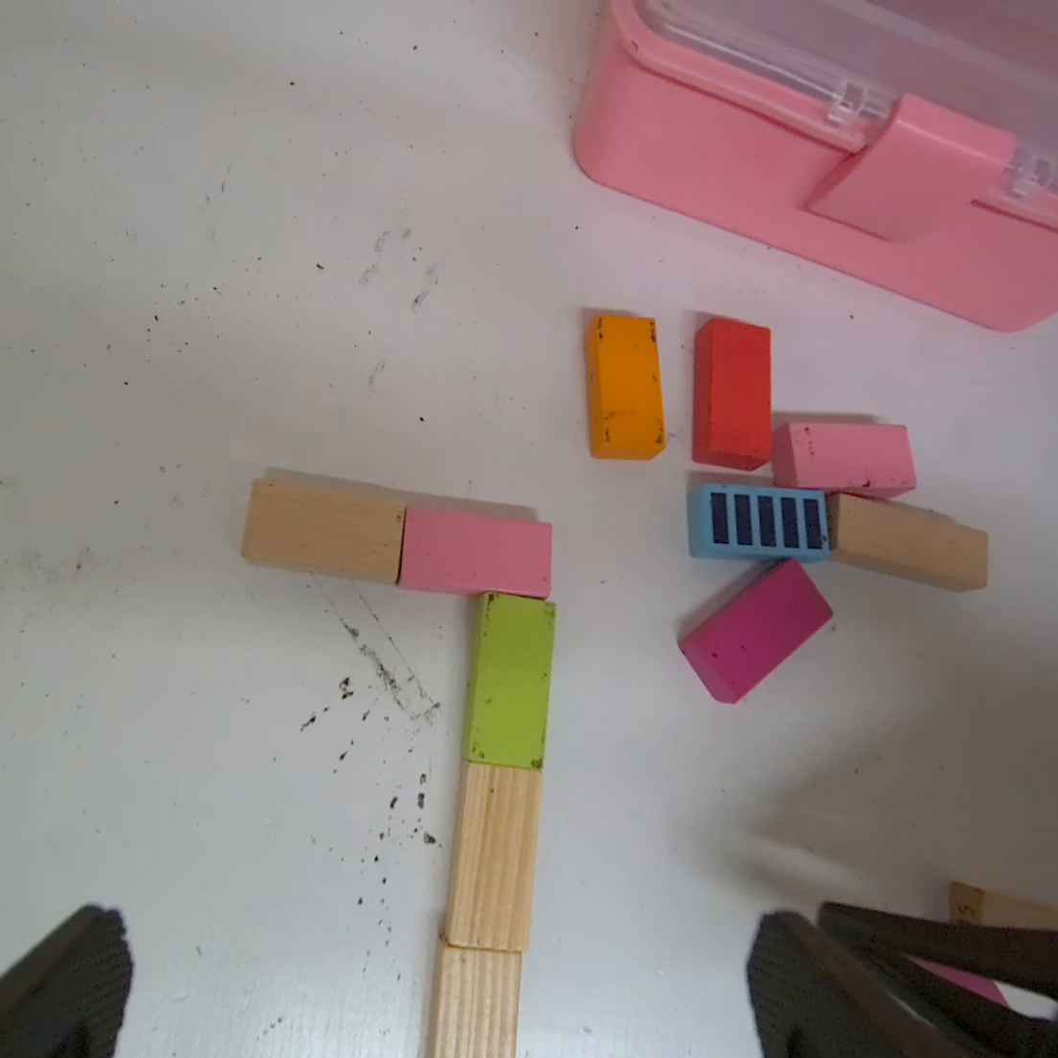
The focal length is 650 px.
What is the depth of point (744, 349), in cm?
28.7
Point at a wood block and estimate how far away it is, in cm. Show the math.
Pixel: (333, 532)
Opposite edges: (247, 519), (401, 542)
Size in pixels = √((401 − 247)² + (542 − 519)²) = 156 px
Actual size ≈ 5.8 cm
Distance = focal length × actual size / size in pixels = 650 × 5.8 / 156 = 24.2 cm
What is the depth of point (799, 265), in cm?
31.6
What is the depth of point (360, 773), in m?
0.24
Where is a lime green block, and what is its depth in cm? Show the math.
Pixel: (506, 729)
Opposite edges: (472, 677), (549, 684)
Size in pixels = √((549 − 472)² + (684 − 677)²) = 77 px
Actual size ≈ 3.0 cm
Distance = focal length × actual size / size in pixels = 650 × 3.0 / 77 = 25.3 cm
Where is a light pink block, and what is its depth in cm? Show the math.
Pixel: (827, 455)
Opposite edges: (773, 453), (912, 463)
Size in pixels = √((912 − 773)² + (463 − 453)²) = 139 px
Actual size ≈ 6.3 cm
Distance = focal length × actual size / size in pixels = 650 × 6.3 / 139 = 29.5 cm
